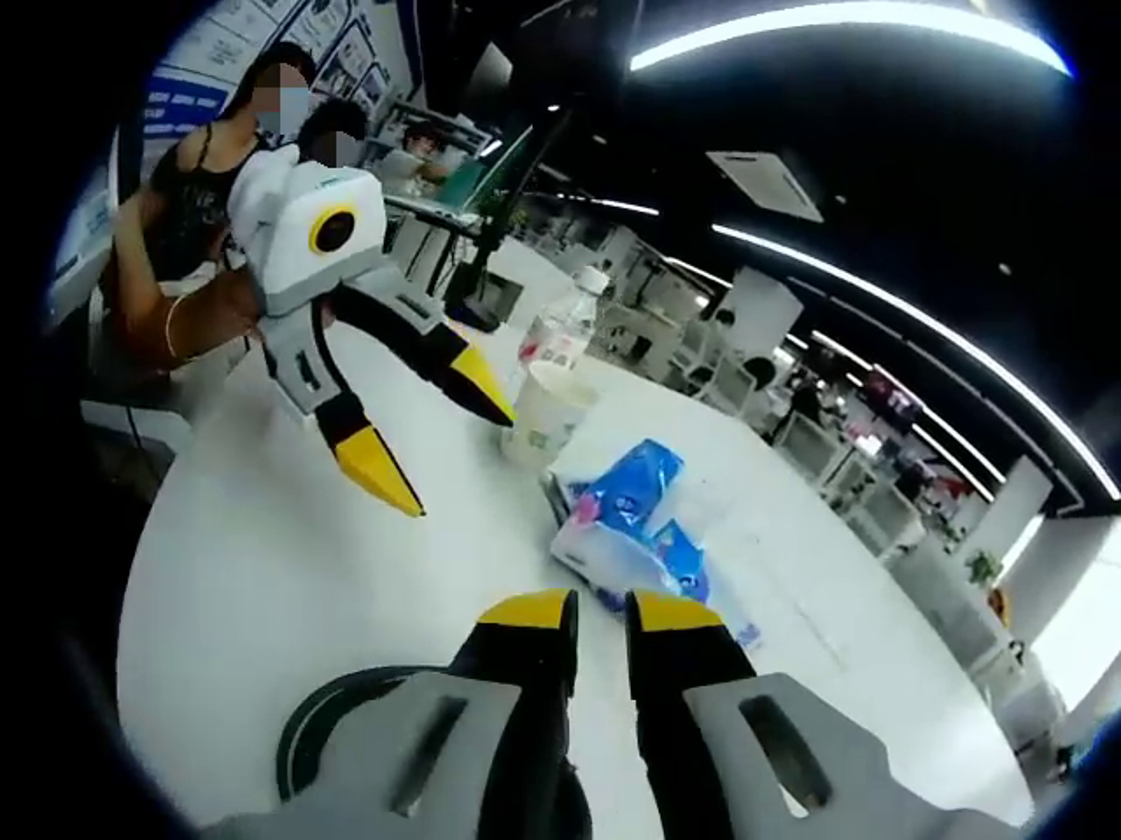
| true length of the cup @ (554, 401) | 9.8 cm. |
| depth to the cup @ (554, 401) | 30.0 cm. |
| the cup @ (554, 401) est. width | 5.5 cm. |
